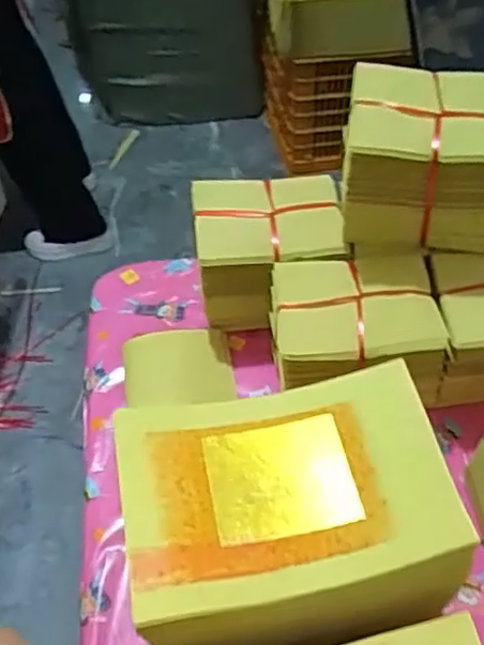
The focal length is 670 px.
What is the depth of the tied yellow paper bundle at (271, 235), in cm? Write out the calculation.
Edges: (195, 251), (348, 251)
Physical size ≈ 17.5 cm
Size in pixels = 348 - 195 = 153 px
Depth = focal length × physical size / size in pixels = 670 × 17.5 / 153 = 76.6 cm
